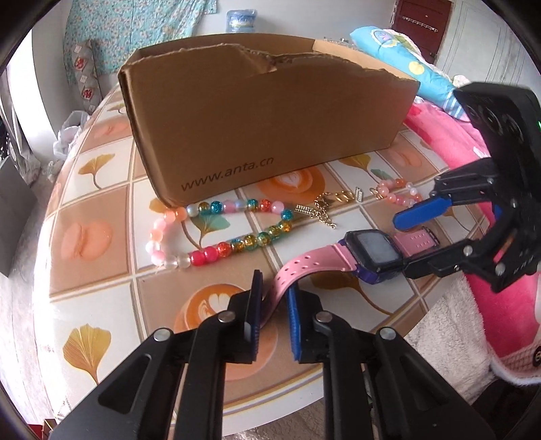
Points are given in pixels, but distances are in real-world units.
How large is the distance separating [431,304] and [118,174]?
1.060 ft

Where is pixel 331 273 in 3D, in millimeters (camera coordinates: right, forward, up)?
(43, 139, -32)

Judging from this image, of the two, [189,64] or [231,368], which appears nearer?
[189,64]

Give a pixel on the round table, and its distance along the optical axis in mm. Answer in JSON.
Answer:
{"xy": [101, 257], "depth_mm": 120}

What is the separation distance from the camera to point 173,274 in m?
0.125

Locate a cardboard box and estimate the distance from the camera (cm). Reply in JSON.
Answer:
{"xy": [271, 115], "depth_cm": 13.2}

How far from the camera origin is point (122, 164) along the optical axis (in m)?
0.178

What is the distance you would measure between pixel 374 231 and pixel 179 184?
0.148m

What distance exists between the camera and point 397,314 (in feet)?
0.405

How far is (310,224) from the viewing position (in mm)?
161

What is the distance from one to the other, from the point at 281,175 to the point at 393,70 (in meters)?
0.234

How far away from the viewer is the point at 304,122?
0.492 feet

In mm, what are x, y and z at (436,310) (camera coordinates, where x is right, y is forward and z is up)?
(142, 126, -71)

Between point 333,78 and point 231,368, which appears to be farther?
point 333,78

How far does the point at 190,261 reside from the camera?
13.0 cm

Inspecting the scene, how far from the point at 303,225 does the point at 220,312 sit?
3.87 inches

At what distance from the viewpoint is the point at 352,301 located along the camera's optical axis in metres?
0.128

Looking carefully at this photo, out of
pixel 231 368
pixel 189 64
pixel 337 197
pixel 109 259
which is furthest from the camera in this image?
pixel 337 197

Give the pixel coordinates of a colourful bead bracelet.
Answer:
(220, 234)

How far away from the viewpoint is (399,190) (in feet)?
0.664

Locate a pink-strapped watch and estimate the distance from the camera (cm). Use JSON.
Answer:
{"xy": [372, 252], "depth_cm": 12.6}
